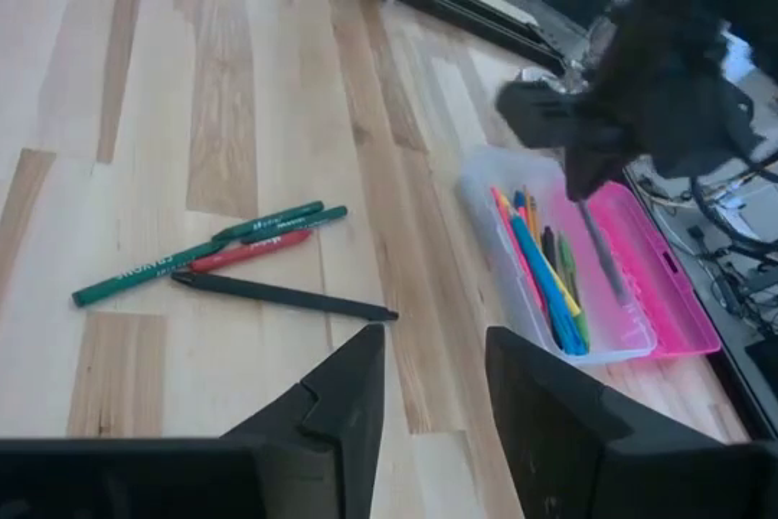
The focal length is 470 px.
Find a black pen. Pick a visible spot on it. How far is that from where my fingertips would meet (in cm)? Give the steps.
Where the fingertips would meet: at (438, 342), depth: about 10.9 cm
Black pen: at (205, 281), depth: about 26.9 cm
Ahead = object depth - fingertip depth = 26.9 - 10.9 = 16.0 cm
Right of the fingertips: about -11.8 cm
Down from the fingertips: about -0.8 cm
Straight-line distance = sqrt(ahead^2 + right^2 + down^2) = sqrt(16.0^2 + (-11.8)^2 + (-0.8)^2) = 19.9 cm
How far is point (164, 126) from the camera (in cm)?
32.2
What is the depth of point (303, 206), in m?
0.337
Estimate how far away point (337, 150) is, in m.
0.397
